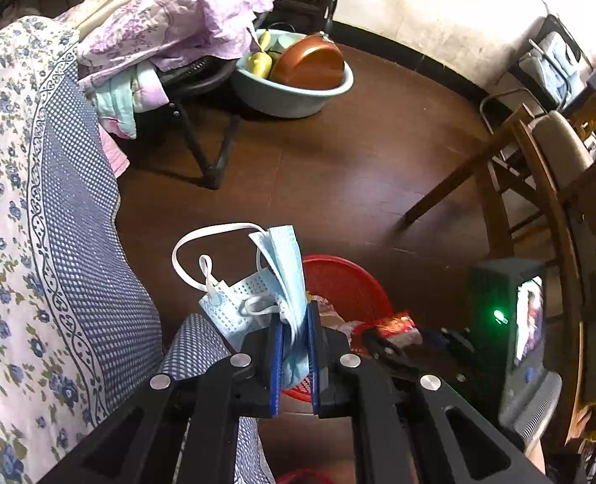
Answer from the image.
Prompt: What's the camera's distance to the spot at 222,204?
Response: approx. 57.2 centimeters

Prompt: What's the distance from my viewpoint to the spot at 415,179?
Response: approx. 74.0 centimeters

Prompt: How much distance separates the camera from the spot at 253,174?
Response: approx. 61.9 centimeters

